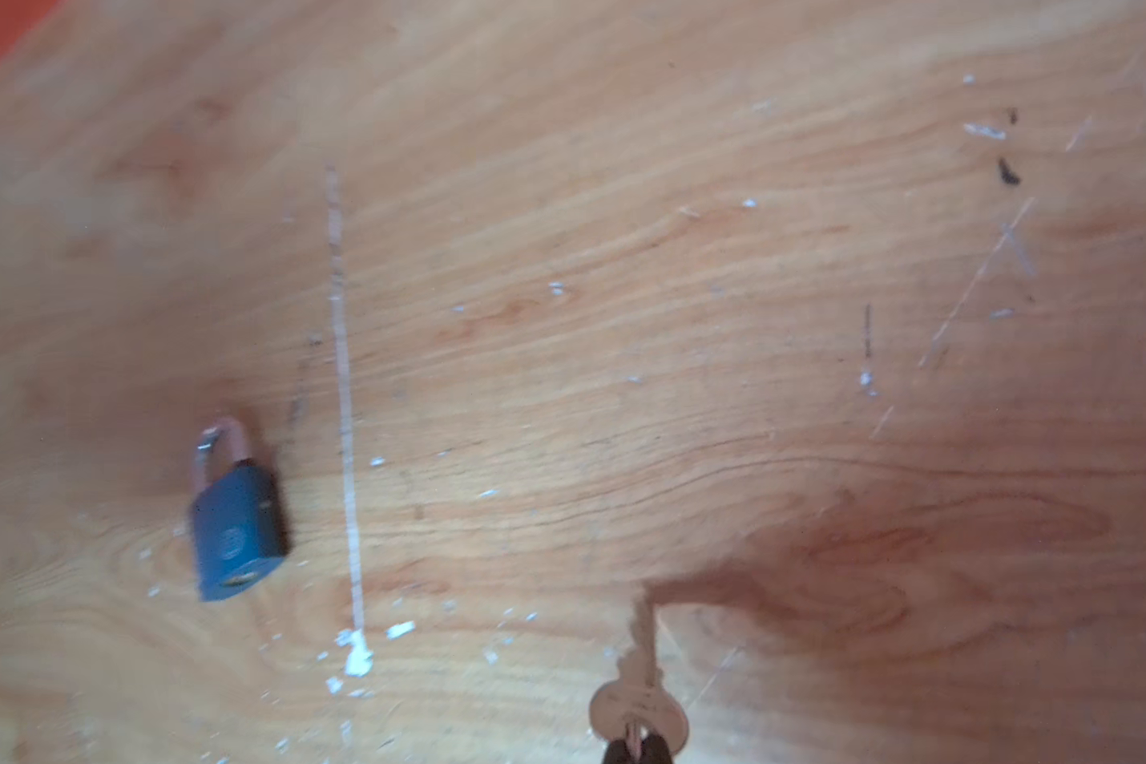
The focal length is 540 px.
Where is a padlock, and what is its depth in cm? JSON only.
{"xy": [236, 511], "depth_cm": 19.2}
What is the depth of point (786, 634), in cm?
12.2
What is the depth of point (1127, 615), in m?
0.097
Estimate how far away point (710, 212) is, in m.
0.141
